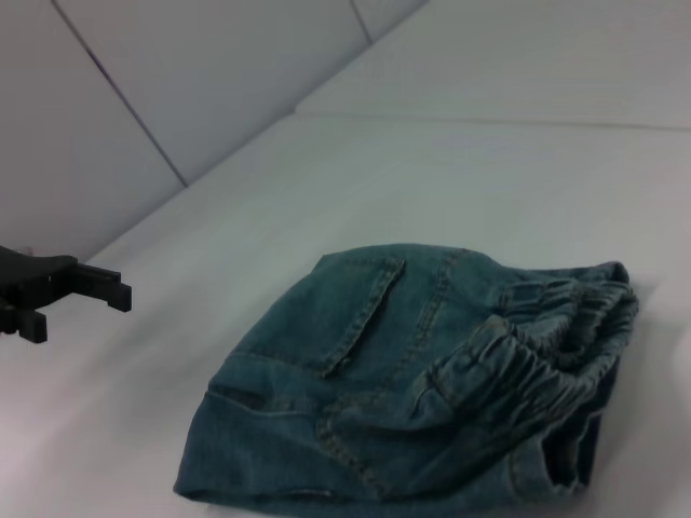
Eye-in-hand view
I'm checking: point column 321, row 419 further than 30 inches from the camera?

no

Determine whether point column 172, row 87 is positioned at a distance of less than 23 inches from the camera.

no

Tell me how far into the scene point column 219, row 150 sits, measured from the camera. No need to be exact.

about 39 inches

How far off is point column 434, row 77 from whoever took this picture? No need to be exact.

about 34 inches

